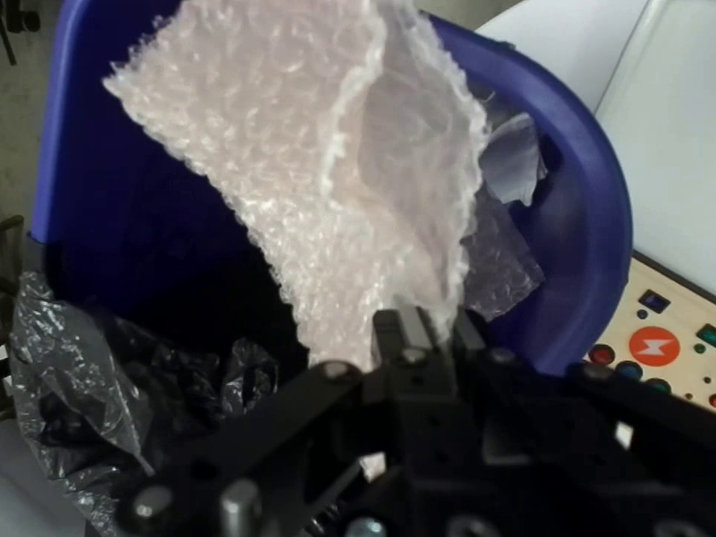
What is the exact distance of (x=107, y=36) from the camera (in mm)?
274

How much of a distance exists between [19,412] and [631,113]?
54.9 cm

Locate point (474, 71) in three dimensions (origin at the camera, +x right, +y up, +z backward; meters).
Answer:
(0.038, 0.065, -0.183)

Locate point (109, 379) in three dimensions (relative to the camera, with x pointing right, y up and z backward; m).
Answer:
(-0.136, -0.061, -0.292)

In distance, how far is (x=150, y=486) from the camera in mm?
85

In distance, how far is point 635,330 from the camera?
0.552 metres

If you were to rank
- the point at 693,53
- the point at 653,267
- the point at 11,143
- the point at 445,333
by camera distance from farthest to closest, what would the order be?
the point at 11,143, the point at 653,267, the point at 693,53, the point at 445,333

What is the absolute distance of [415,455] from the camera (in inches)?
3.56

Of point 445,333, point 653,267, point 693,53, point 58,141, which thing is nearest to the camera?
point 445,333

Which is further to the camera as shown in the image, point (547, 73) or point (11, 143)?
point (11, 143)

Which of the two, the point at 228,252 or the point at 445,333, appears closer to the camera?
the point at 445,333

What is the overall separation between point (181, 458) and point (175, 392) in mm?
218

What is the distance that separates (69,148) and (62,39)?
5.9cm

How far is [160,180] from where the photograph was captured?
0.381 metres

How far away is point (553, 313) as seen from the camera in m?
0.202

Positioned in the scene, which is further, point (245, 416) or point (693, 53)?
point (693, 53)

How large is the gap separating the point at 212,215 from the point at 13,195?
2.163 m

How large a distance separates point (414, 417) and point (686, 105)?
19.62 inches

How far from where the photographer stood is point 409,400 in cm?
10.6

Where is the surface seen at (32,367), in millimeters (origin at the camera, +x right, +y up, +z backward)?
(-208, -63, -336)

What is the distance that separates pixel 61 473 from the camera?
360mm

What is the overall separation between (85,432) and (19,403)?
0.047 metres

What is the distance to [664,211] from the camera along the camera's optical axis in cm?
52.3
